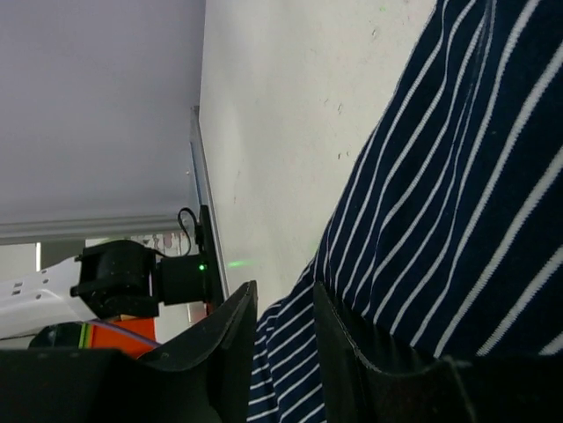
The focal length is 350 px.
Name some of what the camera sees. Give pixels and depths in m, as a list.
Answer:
- striped underwear (456, 176): 0.072 m

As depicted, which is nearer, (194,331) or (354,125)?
(194,331)

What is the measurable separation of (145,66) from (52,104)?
0.155m

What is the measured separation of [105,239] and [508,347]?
2.594 ft

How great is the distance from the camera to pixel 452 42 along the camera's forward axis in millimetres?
74

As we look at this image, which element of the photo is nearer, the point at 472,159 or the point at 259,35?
the point at 472,159

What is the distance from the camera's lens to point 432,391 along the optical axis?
3.4 cm

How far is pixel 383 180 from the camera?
9.6cm

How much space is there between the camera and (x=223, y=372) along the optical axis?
0.064m

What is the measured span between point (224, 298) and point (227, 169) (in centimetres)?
15.6

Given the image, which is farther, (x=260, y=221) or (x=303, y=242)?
(x=260, y=221)

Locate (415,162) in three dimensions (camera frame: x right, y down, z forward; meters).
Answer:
(0.032, -0.014, 0.087)

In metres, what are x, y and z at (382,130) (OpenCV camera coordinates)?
(0.026, -0.024, 0.095)

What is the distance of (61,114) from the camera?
538mm

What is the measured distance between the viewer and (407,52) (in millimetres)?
97

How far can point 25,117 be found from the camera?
525mm

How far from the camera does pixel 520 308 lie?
2.43 inches

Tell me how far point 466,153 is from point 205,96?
458 millimetres
